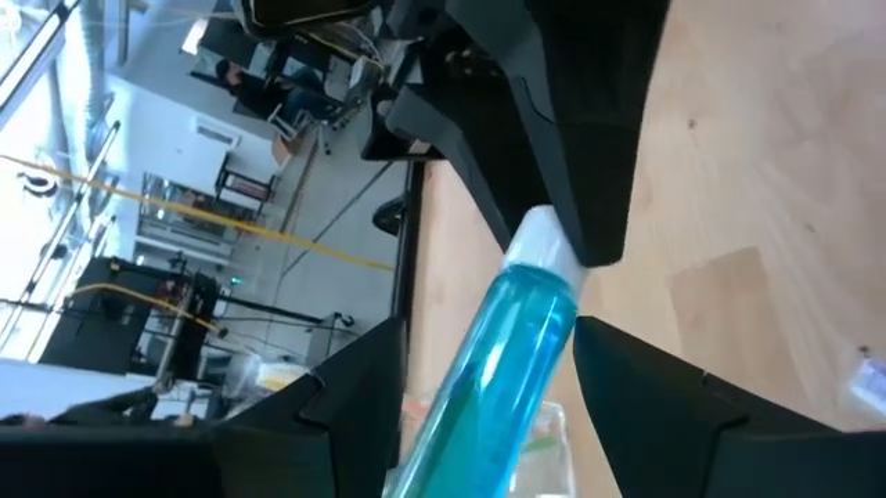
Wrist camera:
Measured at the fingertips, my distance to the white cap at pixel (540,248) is 24 mm.
